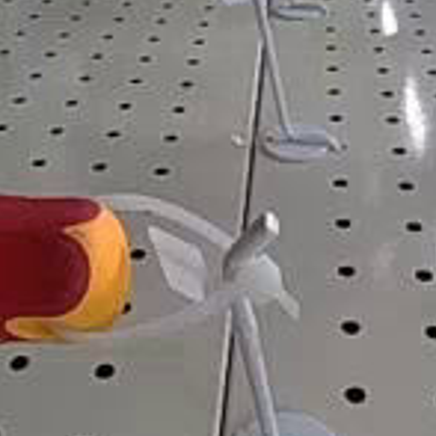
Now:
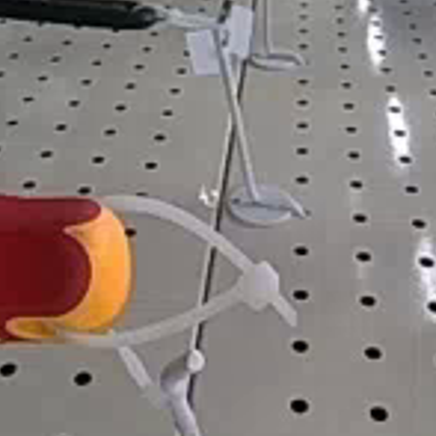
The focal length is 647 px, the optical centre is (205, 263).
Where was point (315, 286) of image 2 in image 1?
[358, 214]
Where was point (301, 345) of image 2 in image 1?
[347, 270]
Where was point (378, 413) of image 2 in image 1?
[434, 332]
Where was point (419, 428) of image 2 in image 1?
out of view
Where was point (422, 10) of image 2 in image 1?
out of view
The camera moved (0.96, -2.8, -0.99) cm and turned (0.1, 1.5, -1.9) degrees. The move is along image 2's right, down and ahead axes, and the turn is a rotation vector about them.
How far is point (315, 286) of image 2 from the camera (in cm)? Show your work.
Match in image 1: (358, 214)
Lens distortion: small
With the camera's turn undone = (358, 214) rotated by (-0.1, -1.5, 1.9) degrees = (342, 220)
Disparity in y = 220 − 286 = -66 px
Pixels from centre = 220 − 263 = -43 px
Depth = (focal length × move down − pixels from centre × move ahead) / disparity = (647 × (-2.8) − (-43) × (-0.99)) / (-66) = (-1811.6 − 42.57) / (-66) = -1854.17 / (-66) = 28.1 cm
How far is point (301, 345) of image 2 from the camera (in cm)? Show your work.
Match in image 1: (347, 270)
Lens distortion: small
With the camera's turn undone = (347, 270) rotated by (-0.1, -1.5, 1.9) degrees = (329, 275)
Disparity in y = 275 − 345 = -70 px
Pixels from centre = 275 − 263 = 12 px
Depth = (focal length × move down − pixels from centre × move ahead) / disparity = (647 × (-2.8) − 12 × (-0.99)) / (-70) = (-1811.6 − (-11.88)) / (-70) = -1799.72 / (-70) = 25.7 cm
